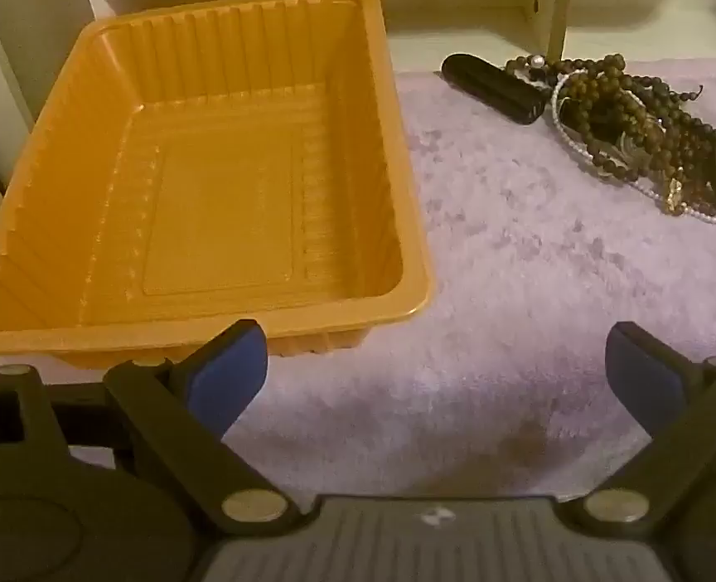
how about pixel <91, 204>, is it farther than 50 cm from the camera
No.
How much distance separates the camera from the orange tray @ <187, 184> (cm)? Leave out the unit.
37.6
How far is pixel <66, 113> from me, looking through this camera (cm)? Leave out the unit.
34.3
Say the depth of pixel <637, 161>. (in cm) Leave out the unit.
35.0
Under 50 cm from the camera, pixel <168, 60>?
Yes.
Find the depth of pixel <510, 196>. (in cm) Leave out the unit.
35.0
